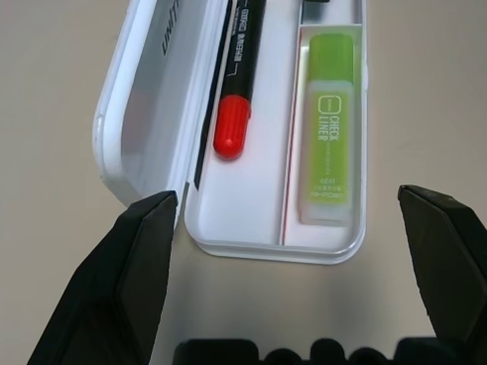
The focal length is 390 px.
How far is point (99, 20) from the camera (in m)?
0.273
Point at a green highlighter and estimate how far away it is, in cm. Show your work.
Location: (327, 177)
Endpoints: (303, 129), (352, 129)
Apparent span = 352 - 303 = 49 px
Physical span ≈ 2.5 cm
Distance = focal length · physical span / apparent span = 390 · 2.5 / 49 = 19.9 cm
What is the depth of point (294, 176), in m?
0.203
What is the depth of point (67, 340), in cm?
6.9
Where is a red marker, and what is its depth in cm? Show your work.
Location: (234, 107)
Endpoints: (226, 66), (254, 70)
Apparent span = √((254 - 226)² + (70 - 66)²) = 28 px
Physical span ≈ 1.6 cm
Distance = focal length · physical span / apparent span = 390 · 1.6 / 28 = 22.3 cm
